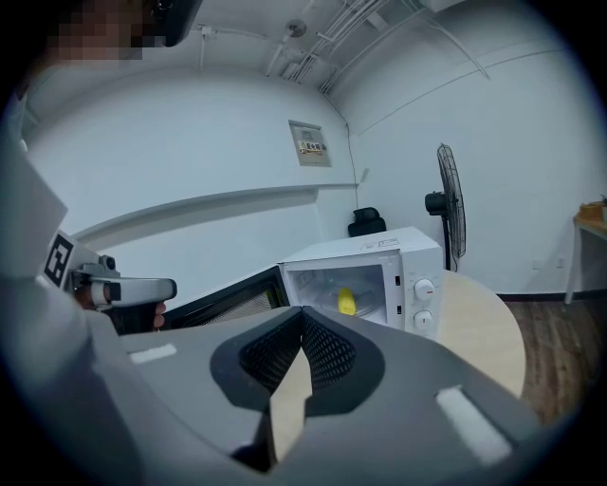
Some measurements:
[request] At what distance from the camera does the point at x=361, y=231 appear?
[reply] 1515 millimeters
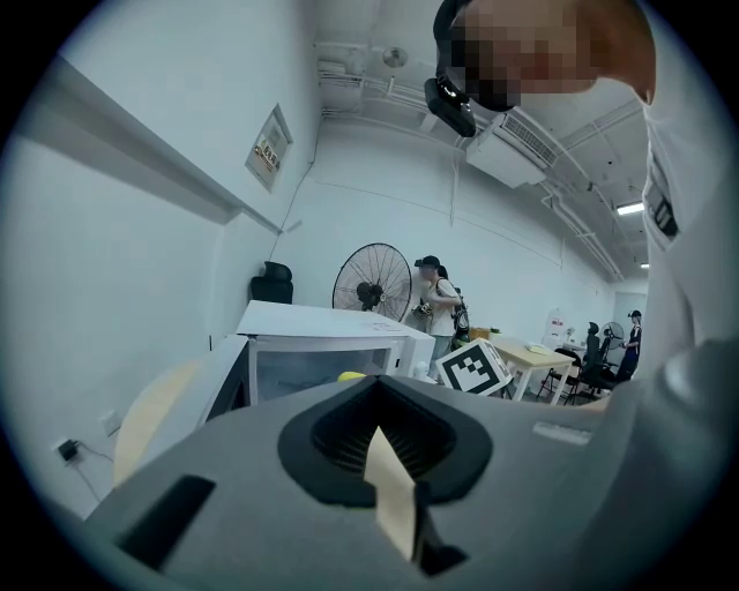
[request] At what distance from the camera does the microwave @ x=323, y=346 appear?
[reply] 297 millimeters
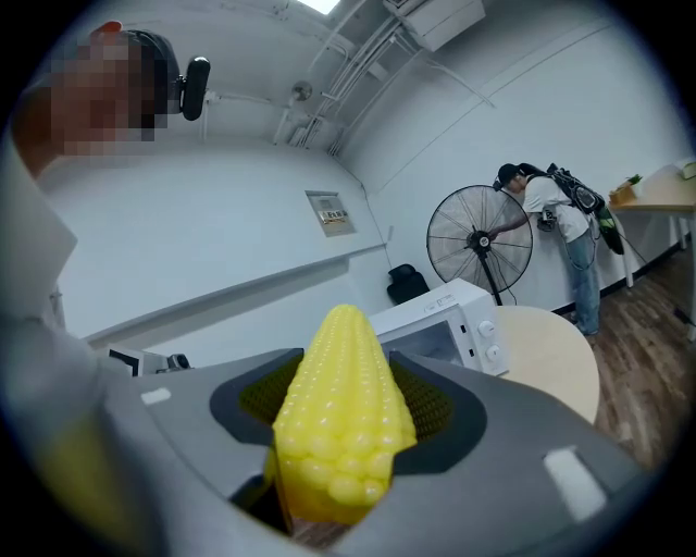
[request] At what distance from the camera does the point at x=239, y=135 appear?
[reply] 1248 millimeters
